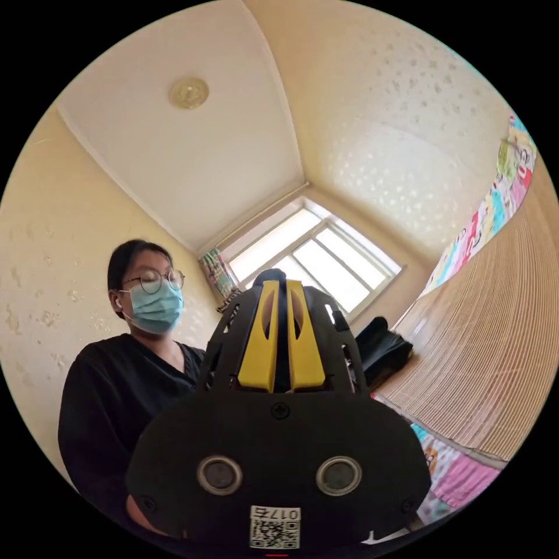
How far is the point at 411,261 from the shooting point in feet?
7.088

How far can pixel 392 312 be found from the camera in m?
2.031

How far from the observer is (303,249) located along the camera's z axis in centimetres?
334.4

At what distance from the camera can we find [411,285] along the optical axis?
2.039m

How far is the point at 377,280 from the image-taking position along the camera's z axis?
251.8cm

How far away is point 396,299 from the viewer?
81.76 inches

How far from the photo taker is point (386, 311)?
81.79 inches

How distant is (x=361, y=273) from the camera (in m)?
2.670

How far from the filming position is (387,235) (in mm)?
2460
